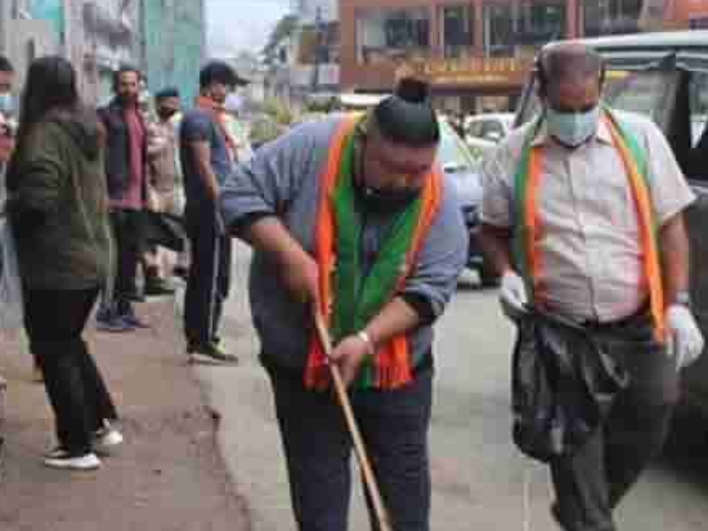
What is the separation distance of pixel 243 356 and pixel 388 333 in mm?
6655

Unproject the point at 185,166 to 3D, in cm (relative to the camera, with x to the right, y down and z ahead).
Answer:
(-107, -63, 1170)

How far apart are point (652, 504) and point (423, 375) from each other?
2016 millimetres

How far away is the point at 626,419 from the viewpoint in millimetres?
5892

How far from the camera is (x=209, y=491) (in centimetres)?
743

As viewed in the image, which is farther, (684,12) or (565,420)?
(684,12)

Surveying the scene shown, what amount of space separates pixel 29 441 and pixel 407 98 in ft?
11.5

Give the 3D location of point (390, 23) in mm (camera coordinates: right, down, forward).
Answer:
(1318, -8615, 64548)

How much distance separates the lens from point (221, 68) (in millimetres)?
12167

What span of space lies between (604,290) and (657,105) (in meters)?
2.53

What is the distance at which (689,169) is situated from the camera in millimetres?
7668

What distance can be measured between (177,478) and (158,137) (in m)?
6.75

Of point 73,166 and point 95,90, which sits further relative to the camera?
point 95,90

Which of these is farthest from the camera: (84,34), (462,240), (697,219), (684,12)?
(84,34)

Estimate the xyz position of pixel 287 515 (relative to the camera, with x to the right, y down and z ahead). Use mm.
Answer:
(-258, 969, 6979)

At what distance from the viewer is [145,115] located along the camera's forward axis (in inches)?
538

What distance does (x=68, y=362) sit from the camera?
7.69m

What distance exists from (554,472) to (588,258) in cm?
75

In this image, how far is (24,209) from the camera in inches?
292

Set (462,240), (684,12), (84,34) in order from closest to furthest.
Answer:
(462,240) < (684,12) < (84,34)

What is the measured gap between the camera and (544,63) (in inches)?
227

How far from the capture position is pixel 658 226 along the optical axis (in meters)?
5.79

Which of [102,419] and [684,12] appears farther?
[684,12]
